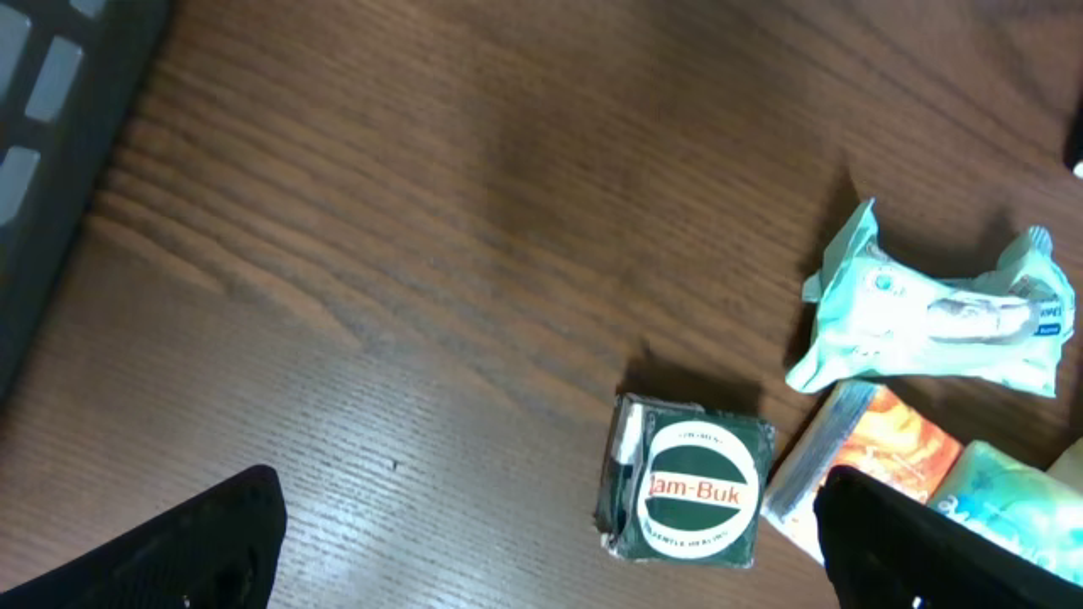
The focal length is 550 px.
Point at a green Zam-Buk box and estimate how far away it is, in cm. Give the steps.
Location: (686, 466)
Opposite edges: (602, 471), (760, 501)
Apparent size = √((760 − 602)² + (501 − 471)²) = 161 px
Actual size ≈ 6.5 cm
Depth = focal length × actual size ÷ apparent size = 550 × 6.5 ÷ 161 = 22.2 cm
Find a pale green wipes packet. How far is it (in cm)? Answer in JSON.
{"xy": [907, 322], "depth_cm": 21.3}
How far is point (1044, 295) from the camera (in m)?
0.217
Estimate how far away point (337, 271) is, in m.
0.230
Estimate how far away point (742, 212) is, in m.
0.244
